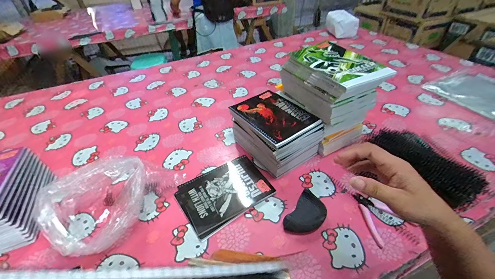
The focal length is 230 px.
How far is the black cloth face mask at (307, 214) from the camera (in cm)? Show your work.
Edge pixels: (314, 194), (288, 232)
Actual size ~ 9.7 cm
Size in pixels = sqrt((314 - 288)**2 + (232 - 194)**2) = 46 px
Distance from the camera = focal length * actual size / size in pixels = 230 * 9.7 / 46 = 48.5 cm
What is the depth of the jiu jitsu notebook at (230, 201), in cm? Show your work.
Edge pixels: (186, 217), (258, 169)
Actual size ~ 20.9 cm
Size in pixels = sqrt((258 - 186)**2 + (217 - 169)**2) = 87 px
Distance from the camera = focal length * actual size / size in pixels = 230 * 20.9 / 87 = 55.3 cm
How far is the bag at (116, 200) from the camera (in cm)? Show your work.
Edge pixels: (50, 243), (184, 174)
Actual size ~ 32.9 cm
Size in pixels = sqrt((184 - 50)**2 + (243 - 174)**2) = 151 px
Distance from the camera = focal length * actual size / size in pixels = 230 * 32.9 / 151 = 50.1 cm
